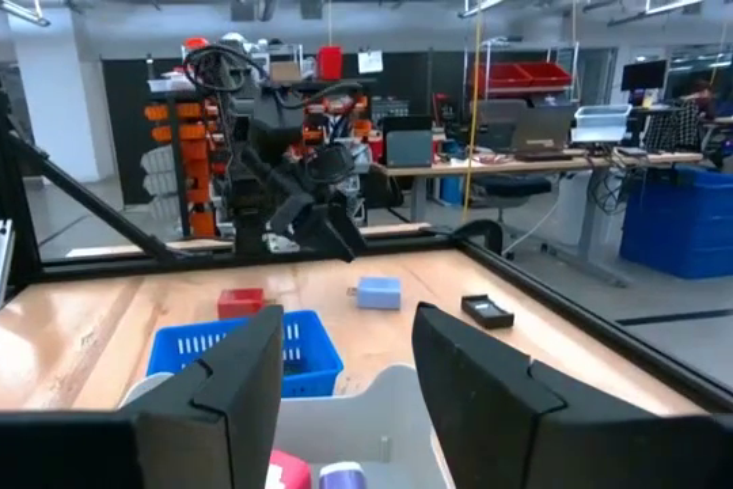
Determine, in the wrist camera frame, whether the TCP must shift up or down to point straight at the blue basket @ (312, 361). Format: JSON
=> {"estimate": "down"}
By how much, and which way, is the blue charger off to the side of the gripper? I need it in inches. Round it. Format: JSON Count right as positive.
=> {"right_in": 3}
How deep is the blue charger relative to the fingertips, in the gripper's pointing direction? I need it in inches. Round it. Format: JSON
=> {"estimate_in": 15}
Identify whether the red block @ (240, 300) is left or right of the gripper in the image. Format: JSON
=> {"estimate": "left"}
